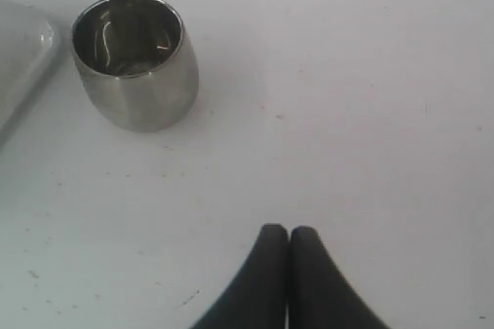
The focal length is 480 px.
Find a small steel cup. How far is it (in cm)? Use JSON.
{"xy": [135, 61], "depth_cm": 39.5}
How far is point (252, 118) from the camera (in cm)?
39.6
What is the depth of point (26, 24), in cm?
42.8
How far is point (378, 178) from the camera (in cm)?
37.1
